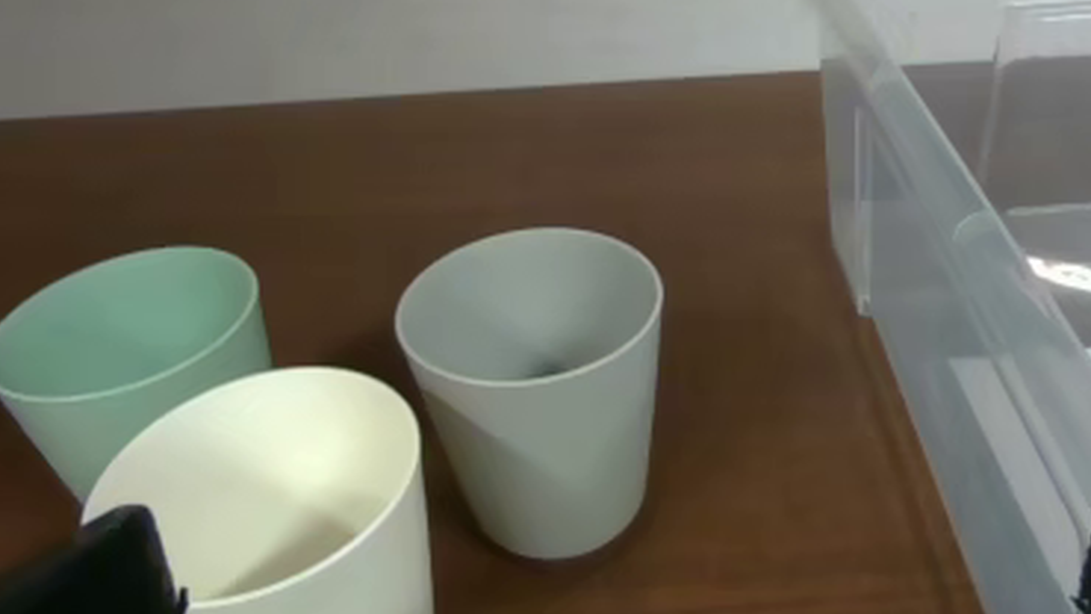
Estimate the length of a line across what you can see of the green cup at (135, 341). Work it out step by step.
Real size ≈ 7.7 cm
Edges: (21, 424), (243, 264)
Size in pixels = √((243 − 21)² + (424 − 264)²) = 274 px
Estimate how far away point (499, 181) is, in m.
0.522
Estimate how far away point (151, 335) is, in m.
0.326
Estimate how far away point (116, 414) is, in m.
0.258
